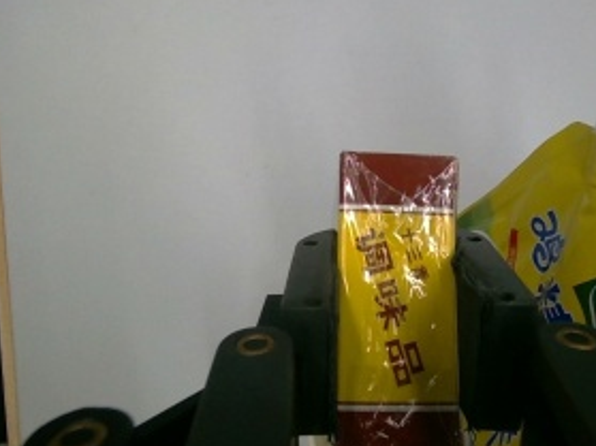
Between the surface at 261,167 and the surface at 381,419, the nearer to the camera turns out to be the surface at 381,419.
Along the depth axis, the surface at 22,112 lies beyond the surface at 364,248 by 0.21 meters.
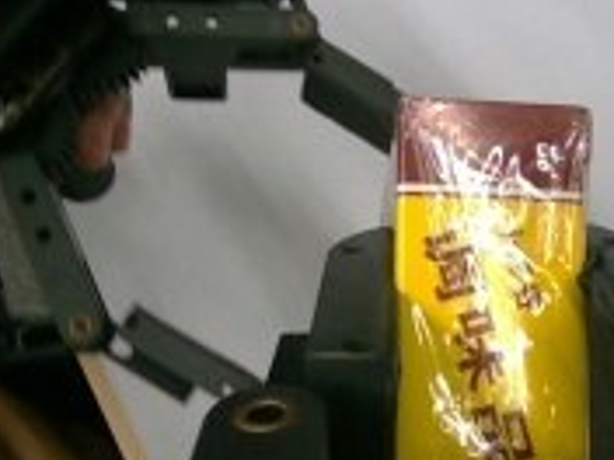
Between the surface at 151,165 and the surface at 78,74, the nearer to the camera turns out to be the surface at 78,74.
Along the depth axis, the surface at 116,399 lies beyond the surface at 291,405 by 0.25 meters.
